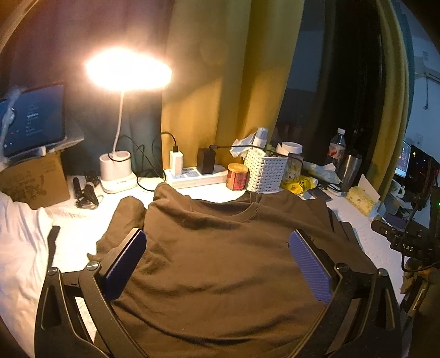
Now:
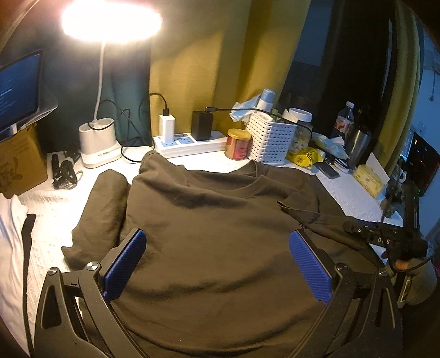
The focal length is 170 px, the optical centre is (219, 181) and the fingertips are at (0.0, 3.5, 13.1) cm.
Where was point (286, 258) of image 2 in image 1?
[274, 269]
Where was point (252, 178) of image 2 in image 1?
[247, 204]
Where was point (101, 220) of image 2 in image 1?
[124, 234]
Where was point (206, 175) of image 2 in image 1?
[208, 204]
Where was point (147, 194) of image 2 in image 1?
[160, 217]
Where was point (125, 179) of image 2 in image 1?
[142, 204]
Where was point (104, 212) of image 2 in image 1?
[126, 228]
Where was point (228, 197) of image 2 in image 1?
[226, 221]
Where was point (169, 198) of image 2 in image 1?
[177, 221]
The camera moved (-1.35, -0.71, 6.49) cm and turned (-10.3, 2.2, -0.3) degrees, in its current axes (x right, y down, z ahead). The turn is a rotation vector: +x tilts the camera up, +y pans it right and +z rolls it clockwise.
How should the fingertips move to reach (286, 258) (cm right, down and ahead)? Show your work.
Match in image 1: (274, 269)
Lens distortion: too large to triangulate
Depth by eye ≈ 20.6 cm
Right of the camera ≈ 9.5 cm
Down from the camera ≈ 10.9 cm
Offset = (right, down, depth) − fingertips = (9.5, 10.9, 20.6) − (0.0, 3.5, 13.1) = (9.5, 7.4, 7.5) cm
Between the fingers? no
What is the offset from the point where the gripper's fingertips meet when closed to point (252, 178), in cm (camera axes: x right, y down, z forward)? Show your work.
Match in image 1: (247, 204)
Lens distortion: small
Without the rotation = (247, 204) rotated by (10.3, -2.2, 0.3) degrees = (240, 173)
Parallax in x = 240 − 252 = -12 px
Pixels from centre = 240 − 219 = 21 px
Depth = (focal length × move right − pixels from centre × move ahead) ÷ parallax = (170 × (-1.35) − 21 × 6.49) ÷ (-12) = (-229.5 − 136.29) ÷ (-12) = -365.79 ÷ (-12) = 30.5 cm
Right of the camera ≈ 6.2 cm
Down from the camera ≈ -0.6 cm
Offset = (right, down, depth) − fingertips = (6.2, -0.6, 30.5) − (0.0, 3.5, 13.1) = (6.2, -4.1, 17.4) cm
Between the fingers? no
